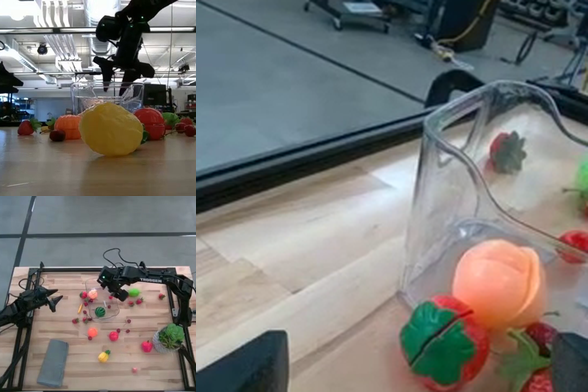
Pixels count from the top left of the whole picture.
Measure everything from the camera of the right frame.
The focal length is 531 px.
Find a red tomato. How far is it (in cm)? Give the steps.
Position in the image: (442, 344)
Endpoints: (415, 309), (471, 379)
Span in the image = √((471 - 415)² + (379 - 309)²) = 90 px
True span ≈ 4.6 cm
Distance from the camera = focal length × true span / span in the image = 531 × 4.6 / 90 = 27.1 cm
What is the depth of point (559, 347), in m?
0.104
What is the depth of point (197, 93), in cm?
228.5
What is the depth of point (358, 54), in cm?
300.8
